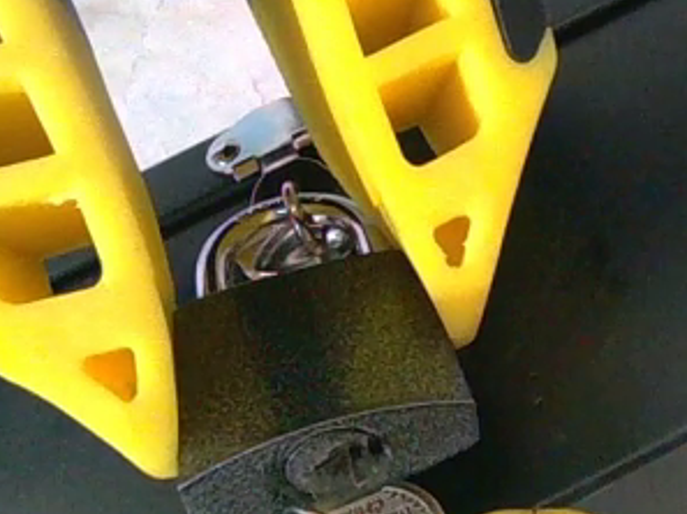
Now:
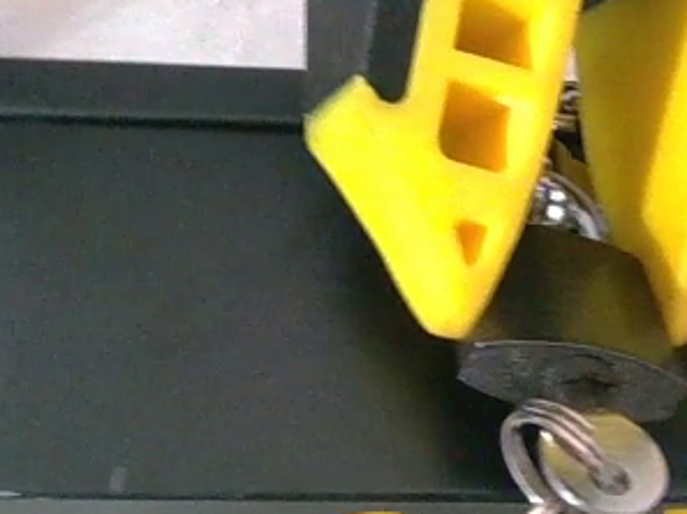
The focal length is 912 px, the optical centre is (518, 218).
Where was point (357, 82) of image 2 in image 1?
moved
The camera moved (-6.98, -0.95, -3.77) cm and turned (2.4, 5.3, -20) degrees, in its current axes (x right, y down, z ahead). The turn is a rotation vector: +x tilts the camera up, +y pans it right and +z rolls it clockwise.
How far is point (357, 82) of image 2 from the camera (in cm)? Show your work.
In image 1: it moved, so can't triangulate
Depth ~ 10.7 cm
